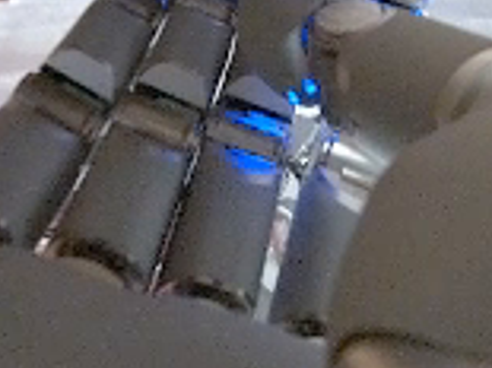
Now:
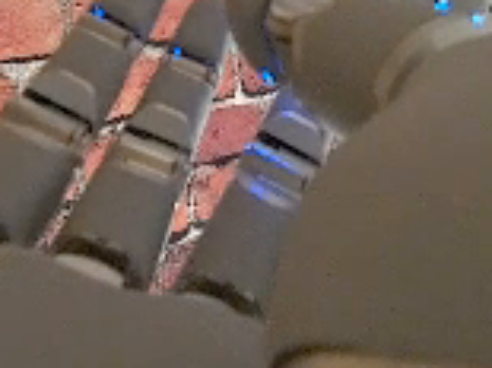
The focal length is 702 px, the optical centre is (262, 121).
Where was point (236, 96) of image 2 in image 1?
out of view
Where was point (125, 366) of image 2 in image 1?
on the gripper
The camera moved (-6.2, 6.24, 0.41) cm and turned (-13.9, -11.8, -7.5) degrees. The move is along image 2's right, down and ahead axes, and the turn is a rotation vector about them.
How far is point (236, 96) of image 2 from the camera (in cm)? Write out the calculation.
In image 1: out of view, so can't triangulate
Estimated depth ≈ 91.0 cm
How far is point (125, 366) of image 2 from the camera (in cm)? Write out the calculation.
In image 1: it moves with the camera, so can't triangulate
Estimated depth ≈ 6.5 cm
